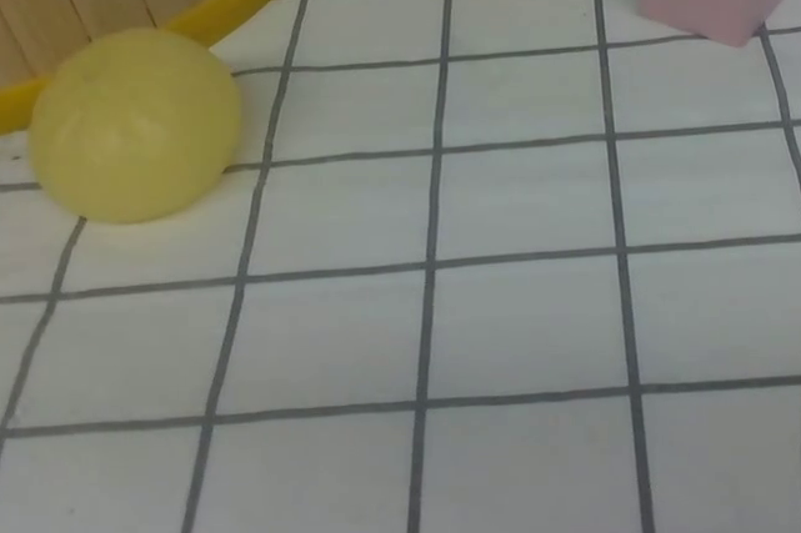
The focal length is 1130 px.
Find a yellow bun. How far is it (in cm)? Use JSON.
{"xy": [134, 125], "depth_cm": 28.9}
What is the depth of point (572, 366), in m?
0.258
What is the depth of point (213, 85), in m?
0.305
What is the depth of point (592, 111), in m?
0.319
